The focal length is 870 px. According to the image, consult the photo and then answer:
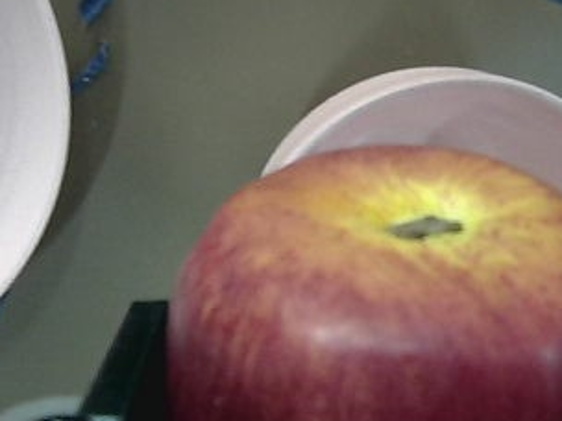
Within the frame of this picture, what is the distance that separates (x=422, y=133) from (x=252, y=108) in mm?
57

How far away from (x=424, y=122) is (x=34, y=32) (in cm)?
11.4

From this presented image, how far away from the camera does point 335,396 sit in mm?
113

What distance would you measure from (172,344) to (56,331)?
18.2 cm

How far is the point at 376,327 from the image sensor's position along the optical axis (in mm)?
115

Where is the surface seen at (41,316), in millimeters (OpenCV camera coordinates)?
(-81, 36, 303)

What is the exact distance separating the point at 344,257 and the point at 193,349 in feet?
0.085

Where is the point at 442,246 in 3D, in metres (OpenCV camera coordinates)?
(0.024, 0.005, 0.128)

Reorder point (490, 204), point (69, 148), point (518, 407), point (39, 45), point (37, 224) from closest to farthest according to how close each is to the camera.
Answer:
point (518, 407)
point (490, 204)
point (39, 45)
point (37, 224)
point (69, 148)

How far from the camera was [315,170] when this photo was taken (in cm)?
14.9

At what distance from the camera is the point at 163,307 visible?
0.151 metres

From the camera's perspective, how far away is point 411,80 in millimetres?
247

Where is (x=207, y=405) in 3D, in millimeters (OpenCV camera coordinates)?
(-10, 27, 123)

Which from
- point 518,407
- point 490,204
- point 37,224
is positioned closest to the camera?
point 518,407

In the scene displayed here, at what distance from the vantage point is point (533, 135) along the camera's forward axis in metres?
0.258

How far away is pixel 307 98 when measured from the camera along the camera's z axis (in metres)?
0.282

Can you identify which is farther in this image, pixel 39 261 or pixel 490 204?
pixel 39 261

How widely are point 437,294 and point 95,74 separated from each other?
0.582 feet

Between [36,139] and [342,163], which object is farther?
[36,139]

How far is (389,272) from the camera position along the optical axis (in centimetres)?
12.2

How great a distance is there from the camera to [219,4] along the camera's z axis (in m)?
0.264

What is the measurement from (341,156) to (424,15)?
0.451ft

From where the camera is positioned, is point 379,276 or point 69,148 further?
point 69,148
